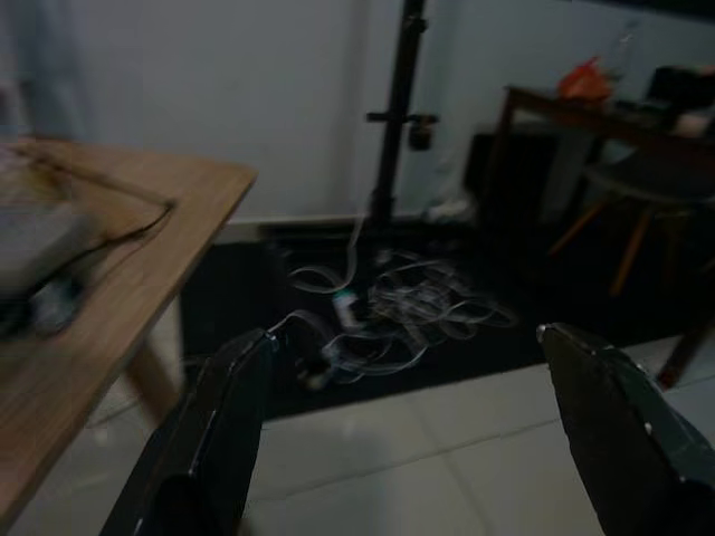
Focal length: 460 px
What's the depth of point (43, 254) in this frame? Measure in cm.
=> 27 cm
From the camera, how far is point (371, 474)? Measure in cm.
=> 97 cm
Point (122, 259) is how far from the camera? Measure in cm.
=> 33 cm
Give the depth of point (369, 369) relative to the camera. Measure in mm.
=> 1230 mm
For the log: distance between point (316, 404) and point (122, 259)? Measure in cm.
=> 86 cm
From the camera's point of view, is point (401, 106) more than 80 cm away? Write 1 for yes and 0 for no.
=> 1
